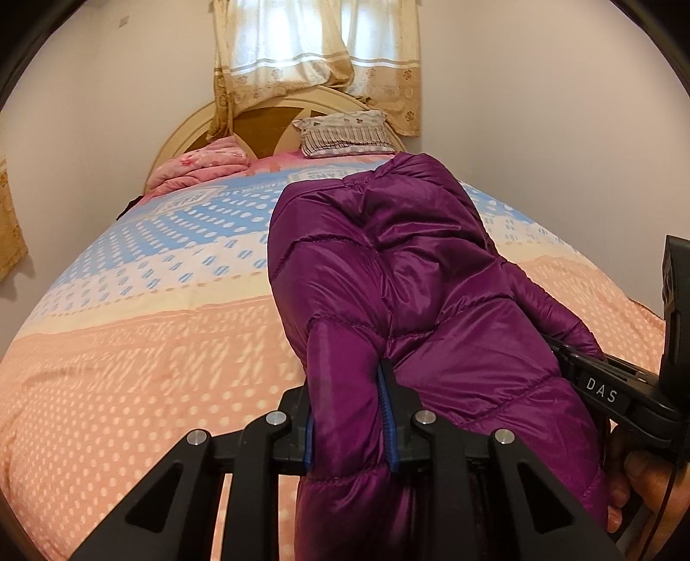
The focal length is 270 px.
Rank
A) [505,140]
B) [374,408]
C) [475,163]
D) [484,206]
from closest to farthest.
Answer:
1. [374,408]
2. [484,206]
3. [505,140]
4. [475,163]

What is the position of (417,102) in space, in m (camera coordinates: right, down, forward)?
(0.480, -1.346, 1.441)

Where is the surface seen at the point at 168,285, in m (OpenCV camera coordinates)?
(-0.319, -0.019, 0.396)

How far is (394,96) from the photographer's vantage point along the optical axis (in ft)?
4.68

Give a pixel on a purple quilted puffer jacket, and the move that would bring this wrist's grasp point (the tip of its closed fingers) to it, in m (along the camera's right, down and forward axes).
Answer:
[410, 281], offset (0.034, -0.043, 0.010)

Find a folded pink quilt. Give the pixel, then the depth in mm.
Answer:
(203, 166), 1107 mm

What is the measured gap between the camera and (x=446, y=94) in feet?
4.64

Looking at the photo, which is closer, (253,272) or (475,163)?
(253,272)

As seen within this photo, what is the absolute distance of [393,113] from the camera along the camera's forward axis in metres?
1.49

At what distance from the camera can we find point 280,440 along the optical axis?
7.1 cm

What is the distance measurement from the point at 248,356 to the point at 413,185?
224mm

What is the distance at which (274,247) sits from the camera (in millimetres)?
160

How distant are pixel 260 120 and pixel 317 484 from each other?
1.84 meters

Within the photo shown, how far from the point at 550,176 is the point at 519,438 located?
64.40 inches

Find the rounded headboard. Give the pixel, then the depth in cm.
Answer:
(259, 125), 138.6 cm

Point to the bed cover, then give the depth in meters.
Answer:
[130,367], 0.239 meters

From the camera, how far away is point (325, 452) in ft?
0.26

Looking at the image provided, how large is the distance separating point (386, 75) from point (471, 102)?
0.68 meters

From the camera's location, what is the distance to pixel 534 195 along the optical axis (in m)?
1.24

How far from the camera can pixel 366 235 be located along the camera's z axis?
0.16 m

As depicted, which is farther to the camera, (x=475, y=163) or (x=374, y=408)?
(x=475, y=163)

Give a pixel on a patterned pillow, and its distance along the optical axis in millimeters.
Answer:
(345,134), 1357 millimeters
